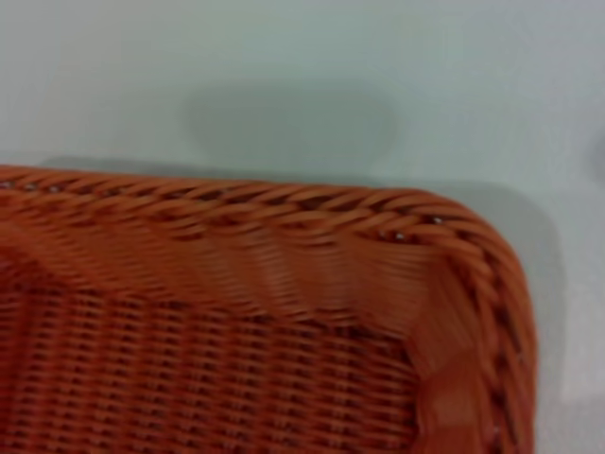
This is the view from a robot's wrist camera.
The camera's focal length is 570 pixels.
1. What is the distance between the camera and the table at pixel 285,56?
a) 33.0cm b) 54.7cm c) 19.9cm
a) 33.0cm
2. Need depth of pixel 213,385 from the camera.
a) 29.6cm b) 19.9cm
a) 29.6cm
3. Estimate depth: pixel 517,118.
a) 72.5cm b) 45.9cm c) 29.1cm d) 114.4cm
c) 29.1cm
